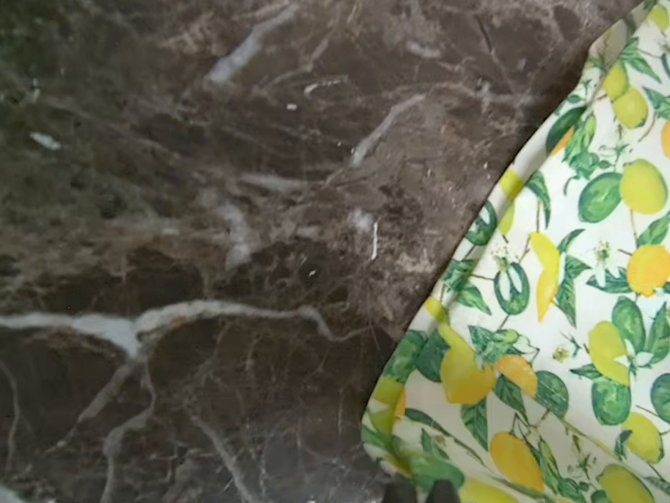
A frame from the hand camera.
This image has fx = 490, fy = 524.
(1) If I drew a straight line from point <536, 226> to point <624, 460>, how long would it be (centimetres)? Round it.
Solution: 9
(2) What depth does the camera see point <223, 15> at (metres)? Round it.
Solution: 0.18
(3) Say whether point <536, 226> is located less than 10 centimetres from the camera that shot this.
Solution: No.
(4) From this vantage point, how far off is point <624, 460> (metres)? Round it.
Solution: 0.18
